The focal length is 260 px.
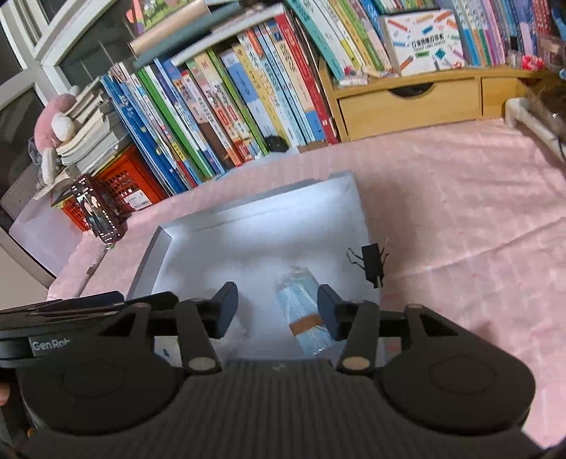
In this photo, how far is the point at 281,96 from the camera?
1.334 feet

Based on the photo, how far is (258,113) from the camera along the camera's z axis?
0.444 meters

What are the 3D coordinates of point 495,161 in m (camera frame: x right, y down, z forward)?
(0.283, -0.085, 0.254)

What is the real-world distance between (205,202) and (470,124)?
0.472m

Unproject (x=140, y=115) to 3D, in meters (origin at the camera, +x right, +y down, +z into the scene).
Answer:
(-0.254, -0.201, 0.402)

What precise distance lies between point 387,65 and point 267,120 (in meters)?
0.238

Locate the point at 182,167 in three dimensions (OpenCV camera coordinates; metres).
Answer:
(-0.195, -0.115, 0.492)

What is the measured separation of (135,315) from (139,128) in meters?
0.463

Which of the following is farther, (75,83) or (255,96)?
(75,83)

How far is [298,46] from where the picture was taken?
32.3 cm

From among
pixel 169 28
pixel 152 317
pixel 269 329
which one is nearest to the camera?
pixel 152 317

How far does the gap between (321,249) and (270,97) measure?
28.6 cm

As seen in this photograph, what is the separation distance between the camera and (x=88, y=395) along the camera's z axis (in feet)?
0.118

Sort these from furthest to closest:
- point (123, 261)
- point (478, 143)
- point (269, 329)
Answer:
point (123, 261)
point (478, 143)
point (269, 329)

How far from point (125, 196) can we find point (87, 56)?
0.555 metres

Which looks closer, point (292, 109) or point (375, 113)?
point (375, 113)

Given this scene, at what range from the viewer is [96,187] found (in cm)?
45.4

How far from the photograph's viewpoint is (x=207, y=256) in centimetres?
34.3

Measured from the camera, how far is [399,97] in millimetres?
331

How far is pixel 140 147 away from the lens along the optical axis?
0.452 meters

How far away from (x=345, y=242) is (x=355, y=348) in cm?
21.1

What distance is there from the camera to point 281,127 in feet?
1.508

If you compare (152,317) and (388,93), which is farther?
(388,93)
